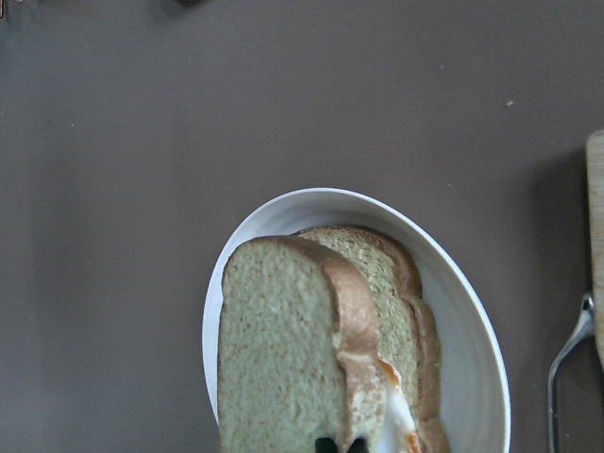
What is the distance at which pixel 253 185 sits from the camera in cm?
30.9

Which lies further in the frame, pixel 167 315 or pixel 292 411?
pixel 167 315

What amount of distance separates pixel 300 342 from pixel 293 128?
176 mm

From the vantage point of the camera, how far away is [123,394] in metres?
0.441

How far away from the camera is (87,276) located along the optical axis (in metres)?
0.488

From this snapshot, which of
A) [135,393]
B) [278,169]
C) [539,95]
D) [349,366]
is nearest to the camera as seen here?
[349,366]

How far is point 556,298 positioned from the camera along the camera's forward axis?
187 mm

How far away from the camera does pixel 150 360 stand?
0.404 m

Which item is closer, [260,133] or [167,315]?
[260,133]

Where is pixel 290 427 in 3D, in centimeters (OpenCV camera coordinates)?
(-0.4, 6.5, 14.0)

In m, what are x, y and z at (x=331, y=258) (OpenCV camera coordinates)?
(0.009, 0.011, 0.141)

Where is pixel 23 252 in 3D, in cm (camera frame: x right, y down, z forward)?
(-40.0, 3.9, 62.2)

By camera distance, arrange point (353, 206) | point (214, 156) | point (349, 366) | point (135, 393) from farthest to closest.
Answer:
1. point (135, 393)
2. point (214, 156)
3. point (353, 206)
4. point (349, 366)

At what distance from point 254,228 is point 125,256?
21.8cm

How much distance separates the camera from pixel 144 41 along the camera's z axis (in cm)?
39.8

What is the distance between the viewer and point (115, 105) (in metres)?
0.435

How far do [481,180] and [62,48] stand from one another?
20.43 inches

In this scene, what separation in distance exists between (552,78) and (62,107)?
523 millimetres

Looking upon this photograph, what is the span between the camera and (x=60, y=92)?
0.522m

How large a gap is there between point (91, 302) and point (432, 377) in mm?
402

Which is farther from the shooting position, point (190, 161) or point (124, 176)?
point (124, 176)

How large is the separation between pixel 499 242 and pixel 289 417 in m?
0.126

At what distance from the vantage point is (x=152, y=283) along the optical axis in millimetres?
398
